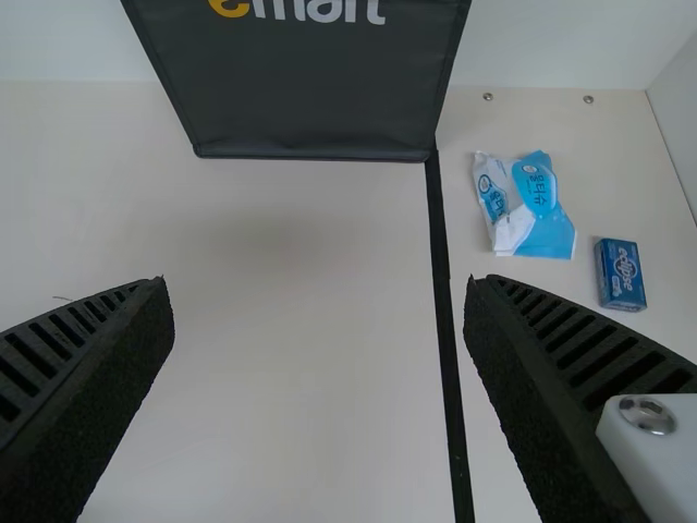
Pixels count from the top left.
What's the physical length of the small blue box?
Answer:
0.080 meters.
Give me the range from the camera to the blue-white packet.
Answer:
Around 0.445 meters.
Work out whether the small blue box or the black strip at pixel x=463, y=503 is the more distant one.
Answer:
The small blue box is the farther one.
